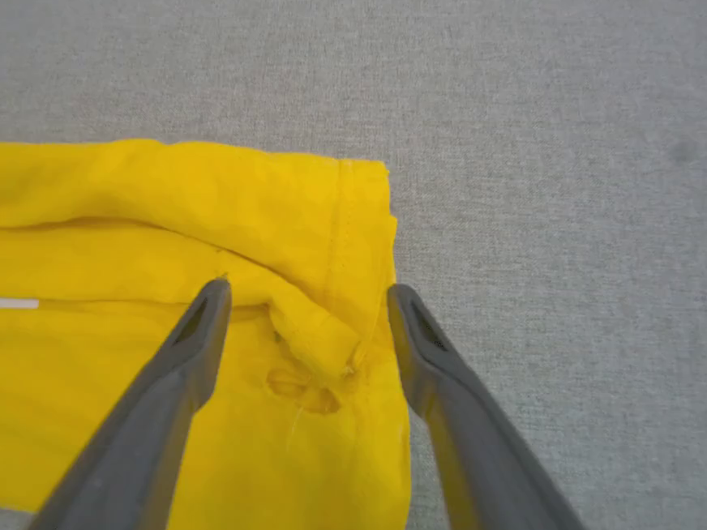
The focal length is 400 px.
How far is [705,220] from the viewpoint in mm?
167

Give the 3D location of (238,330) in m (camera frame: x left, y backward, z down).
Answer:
(0.040, -0.137, 0.023)

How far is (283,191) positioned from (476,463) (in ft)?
0.326

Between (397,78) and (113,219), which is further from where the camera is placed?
(397,78)

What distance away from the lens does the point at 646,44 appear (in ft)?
0.661

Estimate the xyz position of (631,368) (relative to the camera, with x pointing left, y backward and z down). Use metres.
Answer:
(-0.091, -0.146, 0.034)

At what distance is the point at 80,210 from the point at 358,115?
12.1 centimetres

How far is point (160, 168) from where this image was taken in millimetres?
133

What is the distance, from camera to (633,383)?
145mm

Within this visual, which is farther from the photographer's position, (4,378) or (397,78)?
(397,78)

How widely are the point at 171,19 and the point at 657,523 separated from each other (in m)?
0.289

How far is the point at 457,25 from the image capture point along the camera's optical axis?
7.87 inches

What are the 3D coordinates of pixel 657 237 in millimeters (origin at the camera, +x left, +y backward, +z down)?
(-112, -163, -10)

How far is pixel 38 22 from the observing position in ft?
0.653

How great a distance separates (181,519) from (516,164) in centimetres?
17.7

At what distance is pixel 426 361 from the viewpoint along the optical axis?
0.084 meters

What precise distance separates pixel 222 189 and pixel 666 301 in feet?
0.524

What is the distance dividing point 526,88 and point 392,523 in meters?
0.178

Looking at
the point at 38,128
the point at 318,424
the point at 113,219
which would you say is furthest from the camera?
the point at 38,128

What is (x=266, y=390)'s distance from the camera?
0.128 meters

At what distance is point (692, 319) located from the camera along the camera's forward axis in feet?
0.502

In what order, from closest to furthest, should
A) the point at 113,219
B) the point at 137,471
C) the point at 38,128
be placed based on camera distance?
the point at 137,471 → the point at 113,219 → the point at 38,128

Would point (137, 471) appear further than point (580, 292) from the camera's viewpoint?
No
